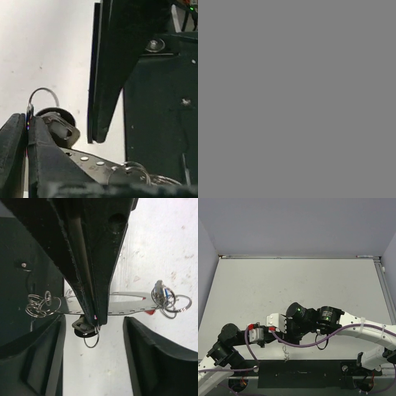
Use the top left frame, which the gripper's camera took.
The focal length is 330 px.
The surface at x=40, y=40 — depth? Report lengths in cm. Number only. 53.3
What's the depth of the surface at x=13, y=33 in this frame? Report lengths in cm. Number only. 54.7
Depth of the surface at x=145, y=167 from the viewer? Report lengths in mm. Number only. 385
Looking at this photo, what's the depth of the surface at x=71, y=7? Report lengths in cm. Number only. 58.5
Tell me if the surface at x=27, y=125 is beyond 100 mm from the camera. Yes.
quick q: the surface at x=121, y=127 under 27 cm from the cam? No.
